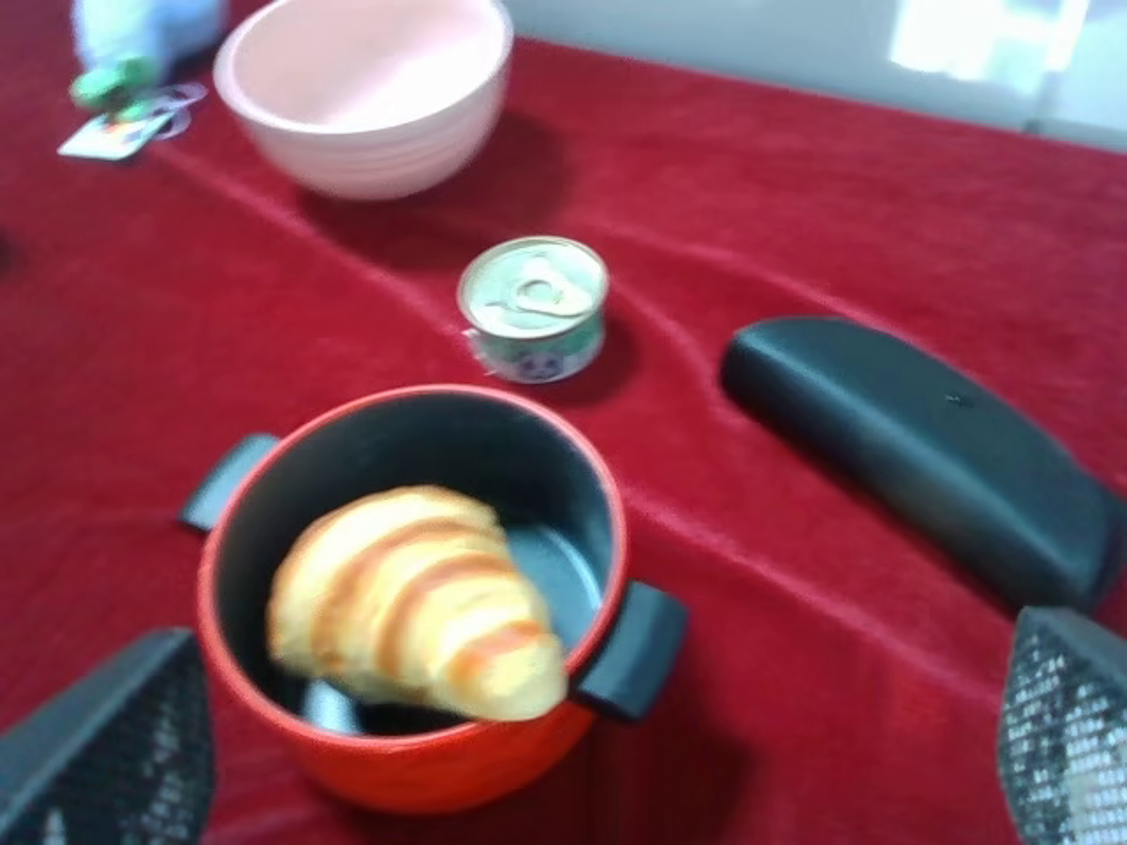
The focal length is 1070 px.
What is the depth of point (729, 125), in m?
0.616
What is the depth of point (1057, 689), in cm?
10.0
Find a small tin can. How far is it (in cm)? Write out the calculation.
Position in the image: (534, 291)
Opposite edges: (533, 236), (533, 382)
Apparent size = 382 − 236 = 146 px
Real size ≈ 7.3 cm
Distance = focal length × real size ÷ apparent size = 1070 × 7.3 ÷ 146 = 53.5 cm
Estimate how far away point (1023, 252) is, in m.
0.538
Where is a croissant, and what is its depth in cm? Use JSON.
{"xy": [400, 597], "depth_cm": 33.9}
